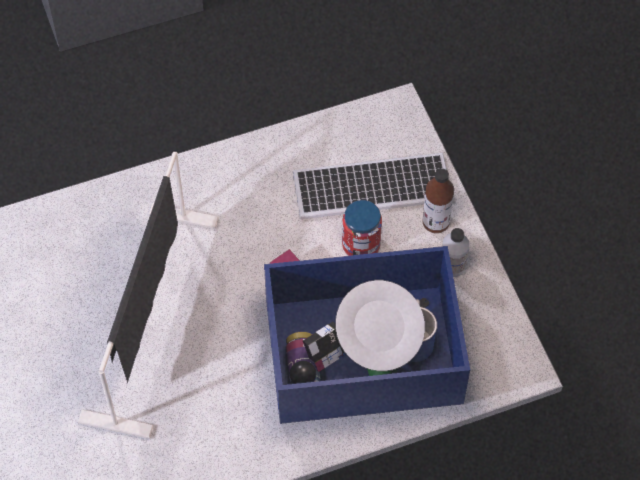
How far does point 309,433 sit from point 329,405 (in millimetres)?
87

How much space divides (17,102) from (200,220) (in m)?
1.35

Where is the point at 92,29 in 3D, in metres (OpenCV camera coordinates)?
(-0.697, -0.645, 4.784)

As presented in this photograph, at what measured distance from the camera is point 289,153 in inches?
145.91

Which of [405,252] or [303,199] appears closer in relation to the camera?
[405,252]

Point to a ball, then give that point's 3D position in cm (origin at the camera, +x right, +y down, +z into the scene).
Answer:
[302, 372], at (-3.7, 27.8, 327.6)

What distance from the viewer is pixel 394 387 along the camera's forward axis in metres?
3.26

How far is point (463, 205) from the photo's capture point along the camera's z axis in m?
3.63

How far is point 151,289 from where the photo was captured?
3374mm

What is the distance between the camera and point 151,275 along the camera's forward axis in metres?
3.35

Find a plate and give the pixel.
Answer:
[380,325]

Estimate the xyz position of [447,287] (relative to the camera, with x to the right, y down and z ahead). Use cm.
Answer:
(27.6, 10.3, 337.3)

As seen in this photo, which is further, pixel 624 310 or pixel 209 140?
pixel 209 140

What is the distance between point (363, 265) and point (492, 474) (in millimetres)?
985

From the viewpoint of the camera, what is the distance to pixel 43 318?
3.48m

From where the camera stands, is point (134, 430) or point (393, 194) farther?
point (393, 194)

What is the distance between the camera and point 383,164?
367.0 centimetres

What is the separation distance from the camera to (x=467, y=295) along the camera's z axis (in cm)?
351.2

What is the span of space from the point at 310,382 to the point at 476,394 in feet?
1.32
